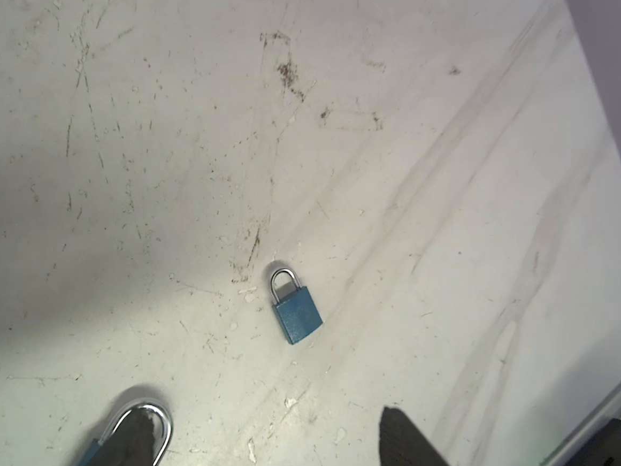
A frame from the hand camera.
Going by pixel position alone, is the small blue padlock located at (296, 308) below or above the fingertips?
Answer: Above.
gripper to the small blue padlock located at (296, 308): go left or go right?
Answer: Right.
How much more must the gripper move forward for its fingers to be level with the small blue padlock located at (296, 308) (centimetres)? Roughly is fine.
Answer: 11 cm.
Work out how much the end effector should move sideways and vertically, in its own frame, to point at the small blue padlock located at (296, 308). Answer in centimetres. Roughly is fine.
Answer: Right: 2 cm, then down: 5 cm.
